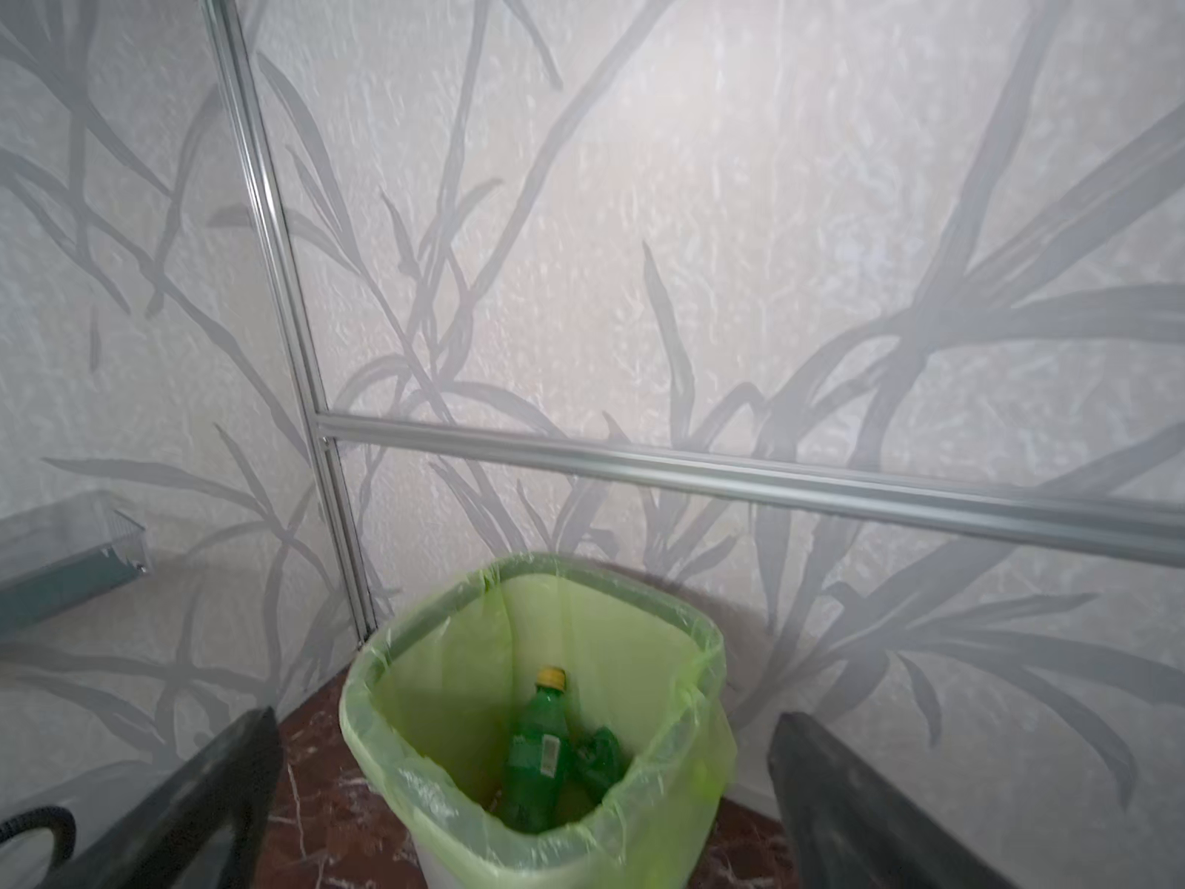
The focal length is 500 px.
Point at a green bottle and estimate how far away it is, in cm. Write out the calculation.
Location: (539, 748)
Edge pixels: (510, 744), (570, 755)
Size in pixels = √((570 − 510)² + (755 − 744)²) = 61 px
Actual size ≈ 6.2 cm
Depth = focal length × actual size / size in pixels = 500 × 6.2 / 61 = 50.8 cm
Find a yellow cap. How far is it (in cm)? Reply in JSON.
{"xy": [549, 677], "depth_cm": 54.7}
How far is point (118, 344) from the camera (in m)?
0.619
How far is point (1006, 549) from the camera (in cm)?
40.8
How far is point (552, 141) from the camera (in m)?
0.500
